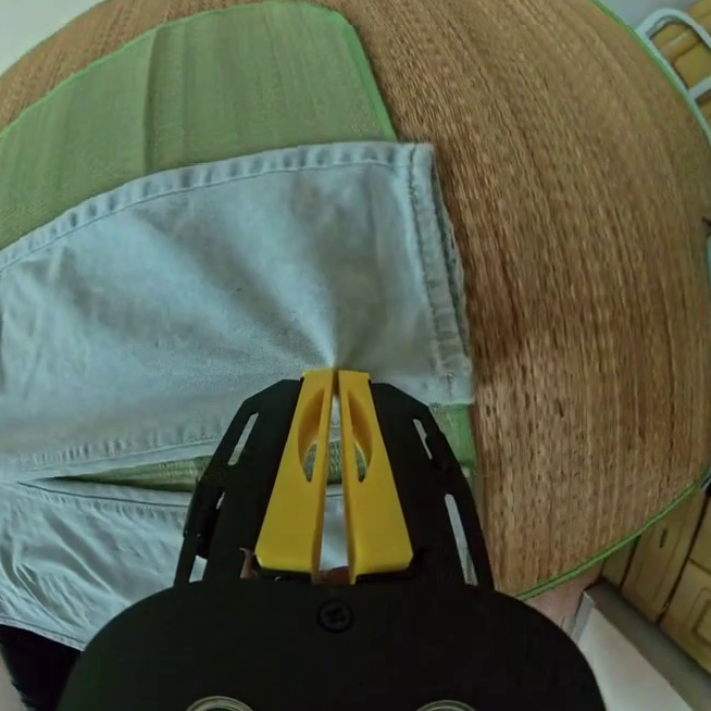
Operator: What's the distance from my viewpoint to the spot at (187,436)?
Robot: 222 millimetres
Operator: Length of the straight line joining the spot at (491,334) and the spot at (182,491)?
Robot: 301 millimetres
Operator: Give a pixel on any hem, and its distance along the optical axis in millimeters.
Robot: (440,275), 237 millimetres
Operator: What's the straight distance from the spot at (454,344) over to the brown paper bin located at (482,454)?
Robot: no brown paper bin in view
Operator: Is a straw mat visible?
Robot: yes
